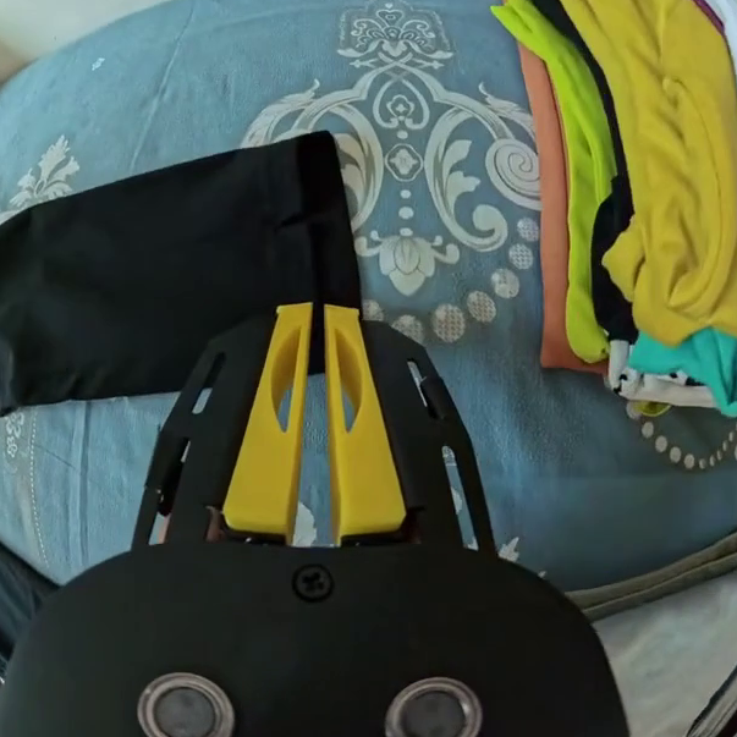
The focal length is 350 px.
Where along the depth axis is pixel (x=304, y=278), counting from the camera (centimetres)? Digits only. 15.5
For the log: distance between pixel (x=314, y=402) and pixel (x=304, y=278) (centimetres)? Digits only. 5.8
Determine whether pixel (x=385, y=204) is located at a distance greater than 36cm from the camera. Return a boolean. False
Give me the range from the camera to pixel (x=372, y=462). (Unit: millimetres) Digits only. 74
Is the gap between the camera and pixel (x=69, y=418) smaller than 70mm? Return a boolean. False
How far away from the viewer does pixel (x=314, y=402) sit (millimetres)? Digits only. 156
